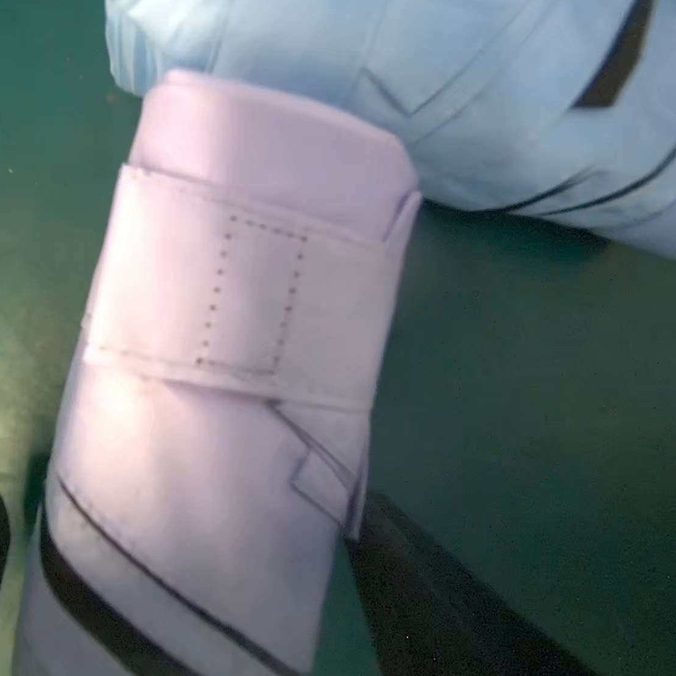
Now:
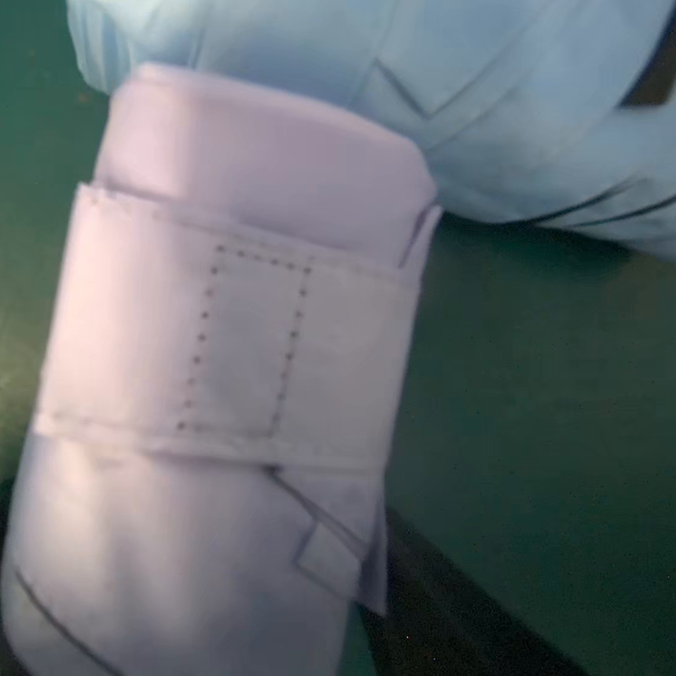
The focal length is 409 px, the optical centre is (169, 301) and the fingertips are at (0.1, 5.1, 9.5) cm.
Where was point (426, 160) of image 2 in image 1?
[409, 153]
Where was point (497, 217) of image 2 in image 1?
[475, 205]
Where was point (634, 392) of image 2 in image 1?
[608, 366]
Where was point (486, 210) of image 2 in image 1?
[465, 199]
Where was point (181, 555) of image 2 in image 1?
[196, 470]
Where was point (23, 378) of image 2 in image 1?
[55, 342]
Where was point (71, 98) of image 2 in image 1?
[100, 99]
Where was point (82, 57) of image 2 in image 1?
[115, 63]
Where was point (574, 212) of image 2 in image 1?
[541, 201]
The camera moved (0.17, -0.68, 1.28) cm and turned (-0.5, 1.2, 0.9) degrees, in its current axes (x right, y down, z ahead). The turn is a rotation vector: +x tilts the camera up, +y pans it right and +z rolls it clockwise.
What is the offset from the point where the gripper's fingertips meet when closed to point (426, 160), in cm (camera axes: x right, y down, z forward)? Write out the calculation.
Same point in image 1: (409, 153)
Lens distortion: small
With the camera's turn undone = (409, 153) rotated by (0.5, -1.2, -0.9) degrees = (396, 147)
Parallax in x = 396 − 426 = -30 px
Pixels from centre = 396 − 169 = 227 px
Depth = (focal length × move right − pixels from centre × move ahead) ÷ parallax = (409 × 0.17 − 227 × 1.28) ÷ (-30) = (69.53 − 290.56) ÷ (-30) = -221.03 ÷ (-30) = 7.4 cm
Right of the camera ≈ 4.7 cm
Down from the camera ≈ -2.4 cm
Offset = (right, down, depth) − fingertips = (4.7, -2.4, 7.4) − (0.1, 5.1, 9.5) = (4.6, -7.5, -2.1) cm
Between the fingers? no
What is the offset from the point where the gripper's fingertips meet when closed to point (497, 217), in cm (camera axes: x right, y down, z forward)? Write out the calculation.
Same point in image 1: (475, 205)
Lens distortion: small
With the camera's turn undone = (475, 205) rotated by (0.5, -1.2, -0.9) degrees = (461, 198)
Parallax in x = 461 − 497 = -36 px
Pixels from centre = 461 − 169 = 292 px
Depth = (focal length × move right − pixels from centre × move ahead) ÷ parallax = (409 × 0.17 − 292 × 1.28) ÷ (-36) = (69.53 − 373.76) ÷ (-36) = -304.23 ÷ (-36) = 8.5 cm
Right of the camera = (x − centre x) × depth ÷ focal length = (497 − 169) × 8.5 ÷ 409 = 6.8 cm
Down from the camera = (y − centre y) × depth ÷ focal length = (217 − 301) × 8.5 ÷ 409 = -1.7 cm
Offset = (right, down, depth) − fingertips = (6.8, -1.7, 8.5) − (0.1, 5.1, 9.5) = (6.7, -6.8, -1.0) cm
Between the fingers? no
